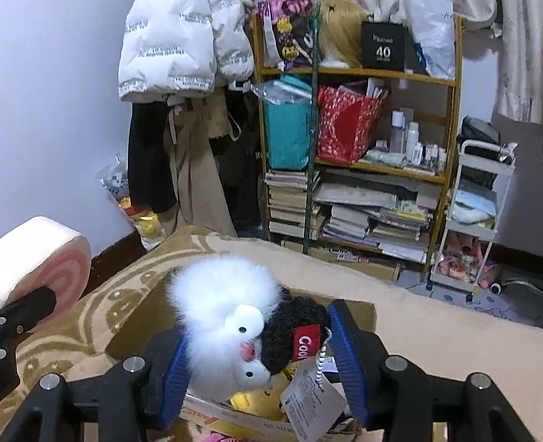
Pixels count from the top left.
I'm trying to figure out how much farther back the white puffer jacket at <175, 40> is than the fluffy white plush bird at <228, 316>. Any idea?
61.2 cm

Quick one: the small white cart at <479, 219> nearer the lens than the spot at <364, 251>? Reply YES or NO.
YES

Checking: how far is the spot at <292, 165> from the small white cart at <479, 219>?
68.9 cm

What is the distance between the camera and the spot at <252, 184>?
124.0 cm

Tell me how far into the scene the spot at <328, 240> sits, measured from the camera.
115.8 cm

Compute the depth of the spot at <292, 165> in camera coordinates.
106.0 cm

